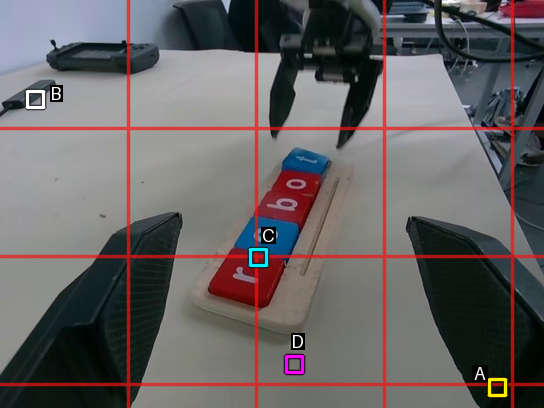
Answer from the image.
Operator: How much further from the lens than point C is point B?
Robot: 29.2 cm.
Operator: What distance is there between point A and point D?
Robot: 9.2 cm.
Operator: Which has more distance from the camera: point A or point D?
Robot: Point D.
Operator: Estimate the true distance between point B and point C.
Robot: 48.0 cm.
